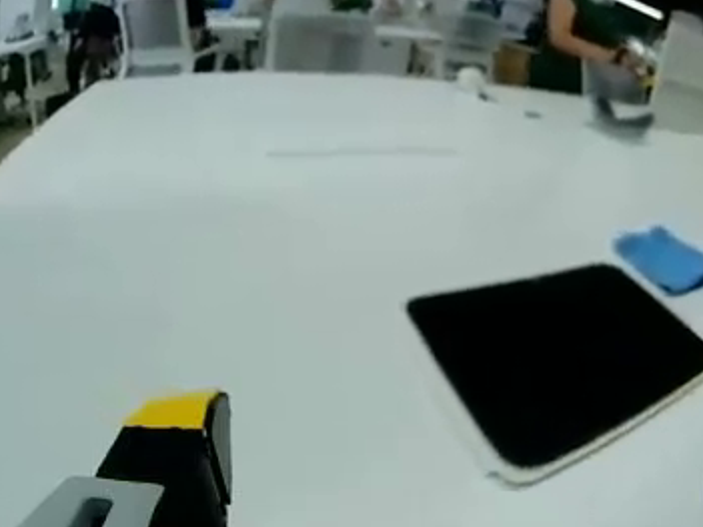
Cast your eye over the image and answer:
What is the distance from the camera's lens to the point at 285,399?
245mm

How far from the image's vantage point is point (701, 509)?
0.509 ft

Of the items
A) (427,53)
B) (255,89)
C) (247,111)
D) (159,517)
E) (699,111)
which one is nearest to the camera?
(159,517)

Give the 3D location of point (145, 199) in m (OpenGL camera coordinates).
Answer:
(-0.234, 0.062, -0.433)

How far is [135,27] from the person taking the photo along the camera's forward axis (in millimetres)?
1697

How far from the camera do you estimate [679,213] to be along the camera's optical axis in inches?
19.84

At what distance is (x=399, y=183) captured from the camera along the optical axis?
20.13 inches

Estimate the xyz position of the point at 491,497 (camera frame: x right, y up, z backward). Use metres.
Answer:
(0.065, -0.125, -0.191)

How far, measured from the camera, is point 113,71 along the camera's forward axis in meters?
2.737

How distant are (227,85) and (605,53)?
4.328 ft

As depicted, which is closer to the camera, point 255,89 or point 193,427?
point 193,427

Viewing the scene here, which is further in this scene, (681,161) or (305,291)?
(681,161)

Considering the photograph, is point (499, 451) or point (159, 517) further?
point (499, 451)

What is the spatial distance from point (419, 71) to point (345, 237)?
9.234ft

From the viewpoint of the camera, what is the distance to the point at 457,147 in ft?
2.132

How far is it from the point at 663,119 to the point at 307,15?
1.432 metres

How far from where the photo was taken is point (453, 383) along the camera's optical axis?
0.253 m

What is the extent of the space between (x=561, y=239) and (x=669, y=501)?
31.1cm

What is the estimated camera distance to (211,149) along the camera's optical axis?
0.564 meters

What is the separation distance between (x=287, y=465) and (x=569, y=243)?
36.0 cm

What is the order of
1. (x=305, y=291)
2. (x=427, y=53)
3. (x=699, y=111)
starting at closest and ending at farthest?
1. (x=305, y=291)
2. (x=699, y=111)
3. (x=427, y=53)

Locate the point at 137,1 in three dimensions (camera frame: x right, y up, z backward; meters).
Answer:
(-1.138, 1.175, -1.600)

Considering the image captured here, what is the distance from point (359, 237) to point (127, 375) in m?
0.243
